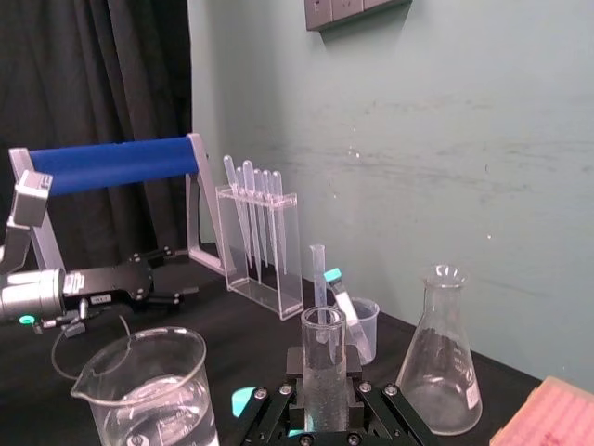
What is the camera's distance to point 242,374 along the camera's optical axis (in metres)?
0.449

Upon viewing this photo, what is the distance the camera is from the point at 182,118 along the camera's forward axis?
121.5 cm

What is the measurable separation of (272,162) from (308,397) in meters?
1.046

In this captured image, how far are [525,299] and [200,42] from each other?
129.1 centimetres

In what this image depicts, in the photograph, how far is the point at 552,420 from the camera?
0.956 ft

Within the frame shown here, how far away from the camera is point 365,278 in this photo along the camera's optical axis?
95.5 cm

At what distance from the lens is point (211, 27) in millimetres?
1241

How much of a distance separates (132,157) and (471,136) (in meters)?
0.599

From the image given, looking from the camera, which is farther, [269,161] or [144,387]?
[269,161]

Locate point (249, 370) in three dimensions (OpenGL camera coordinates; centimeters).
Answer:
(-6.4, -17.7, -45.8)

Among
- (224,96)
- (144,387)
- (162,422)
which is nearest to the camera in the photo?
(162,422)

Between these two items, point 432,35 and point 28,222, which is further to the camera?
point 432,35

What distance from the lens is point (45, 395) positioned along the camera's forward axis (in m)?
0.432

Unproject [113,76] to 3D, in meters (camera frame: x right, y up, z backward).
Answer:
(-0.500, 0.408, -0.970)

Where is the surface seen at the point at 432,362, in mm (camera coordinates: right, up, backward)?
(125, -127, -344)

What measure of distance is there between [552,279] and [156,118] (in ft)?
3.059

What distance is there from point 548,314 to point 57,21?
135.6 cm

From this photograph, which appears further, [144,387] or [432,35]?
[432,35]

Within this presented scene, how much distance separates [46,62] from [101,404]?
112.7cm

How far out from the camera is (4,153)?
101.9 centimetres

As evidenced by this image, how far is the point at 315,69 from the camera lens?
0.915 metres

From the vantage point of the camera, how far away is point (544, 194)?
1.932 feet

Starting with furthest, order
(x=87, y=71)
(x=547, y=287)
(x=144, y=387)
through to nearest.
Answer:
(x=87, y=71) > (x=547, y=287) > (x=144, y=387)
